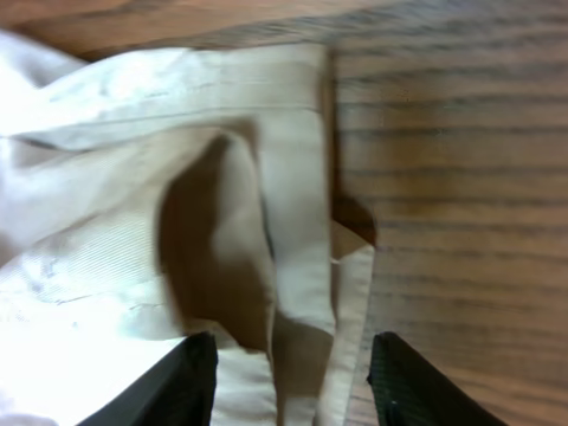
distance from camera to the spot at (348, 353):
14 cm
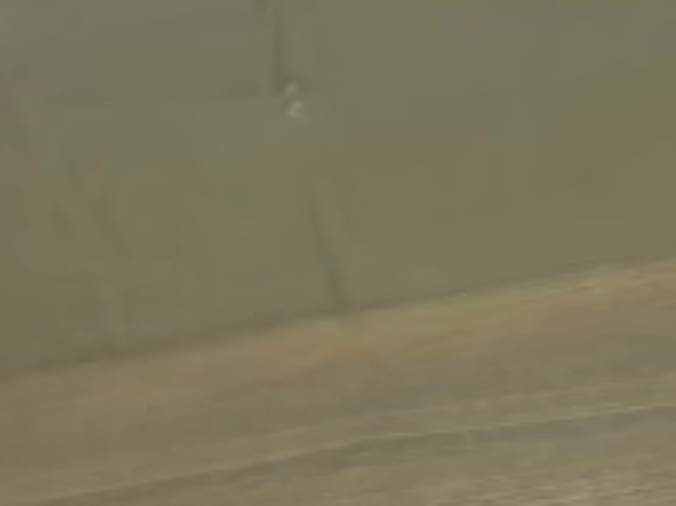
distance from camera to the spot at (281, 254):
64 cm
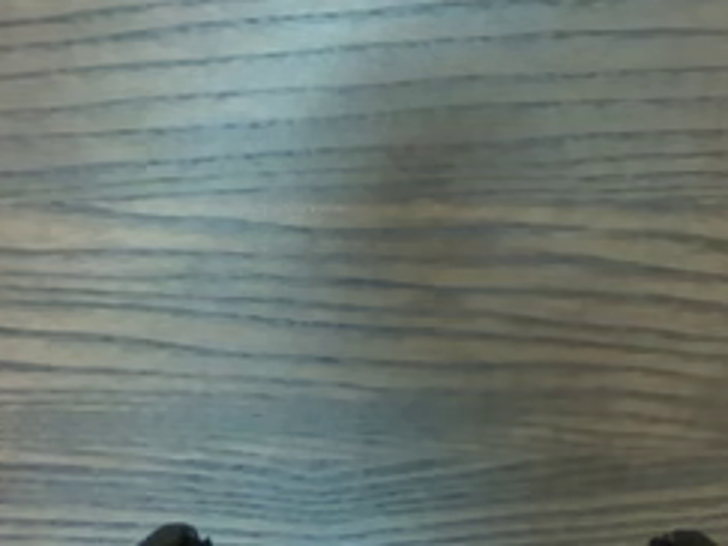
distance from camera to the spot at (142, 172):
26 cm
